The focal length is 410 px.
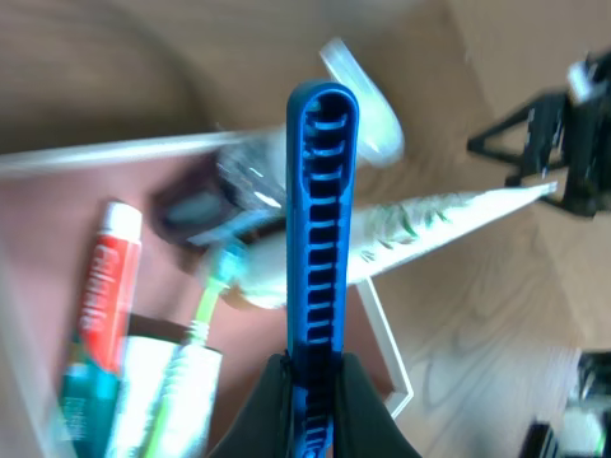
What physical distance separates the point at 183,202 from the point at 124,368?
0.097 metres

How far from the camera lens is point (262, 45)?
0.404 metres

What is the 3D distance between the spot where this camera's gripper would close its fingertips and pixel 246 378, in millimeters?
215

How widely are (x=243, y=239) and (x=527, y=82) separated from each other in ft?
2.400

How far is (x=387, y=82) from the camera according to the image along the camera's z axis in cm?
55.2

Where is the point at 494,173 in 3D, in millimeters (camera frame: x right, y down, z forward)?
(332, -97, 726)

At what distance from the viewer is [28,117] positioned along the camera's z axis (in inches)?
9.60

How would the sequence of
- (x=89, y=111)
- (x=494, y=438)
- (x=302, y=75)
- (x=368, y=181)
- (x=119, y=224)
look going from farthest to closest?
(x=494, y=438), (x=368, y=181), (x=302, y=75), (x=89, y=111), (x=119, y=224)

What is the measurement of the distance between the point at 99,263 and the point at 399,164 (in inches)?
15.00

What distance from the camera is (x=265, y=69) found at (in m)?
0.396

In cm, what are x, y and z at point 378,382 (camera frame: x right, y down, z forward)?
(4.9, 10.3, 27.7)

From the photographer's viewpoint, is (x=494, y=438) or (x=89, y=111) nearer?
(x=89, y=111)

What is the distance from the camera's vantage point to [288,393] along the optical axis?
78 mm

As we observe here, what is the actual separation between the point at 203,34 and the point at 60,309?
0.253 meters

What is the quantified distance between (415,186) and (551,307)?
434 mm

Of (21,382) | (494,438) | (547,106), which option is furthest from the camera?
(494,438)

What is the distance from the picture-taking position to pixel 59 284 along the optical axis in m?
0.231

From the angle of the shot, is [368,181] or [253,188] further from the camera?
[368,181]

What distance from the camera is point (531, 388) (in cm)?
60.7

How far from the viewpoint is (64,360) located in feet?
0.729

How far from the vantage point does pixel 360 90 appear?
0.596 feet

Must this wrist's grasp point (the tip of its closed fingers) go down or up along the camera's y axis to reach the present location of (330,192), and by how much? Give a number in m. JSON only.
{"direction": "up", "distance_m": 0.041}

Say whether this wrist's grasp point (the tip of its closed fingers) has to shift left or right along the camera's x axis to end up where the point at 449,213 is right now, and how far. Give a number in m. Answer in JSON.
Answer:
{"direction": "right", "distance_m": 0.057}

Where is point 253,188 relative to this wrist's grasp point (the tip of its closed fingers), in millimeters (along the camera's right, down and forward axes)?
(-25, -55, 120)

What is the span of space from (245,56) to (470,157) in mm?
439

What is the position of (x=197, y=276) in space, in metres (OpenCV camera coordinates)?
(-0.076, 0.033, 0.290)
